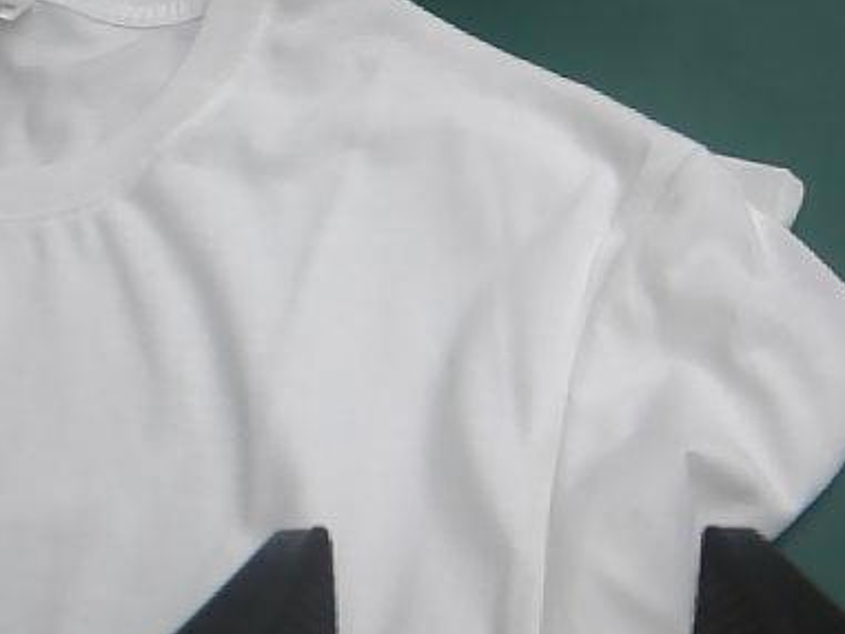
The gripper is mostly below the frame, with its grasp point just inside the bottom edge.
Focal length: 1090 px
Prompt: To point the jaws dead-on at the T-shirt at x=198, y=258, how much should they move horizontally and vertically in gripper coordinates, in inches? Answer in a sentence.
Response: The sideways and vertical offset from the gripper's axis to the T-shirt at x=198, y=258 is 3.9 inches to the left and 1.4 inches down.

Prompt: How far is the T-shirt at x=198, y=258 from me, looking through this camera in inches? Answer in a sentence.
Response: The T-shirt is at a depth of 14.2 inches.

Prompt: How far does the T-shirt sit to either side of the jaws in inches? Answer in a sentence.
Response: The sideways correction needed to align the end effector with the T-shirt is 3.9 inches to the left.

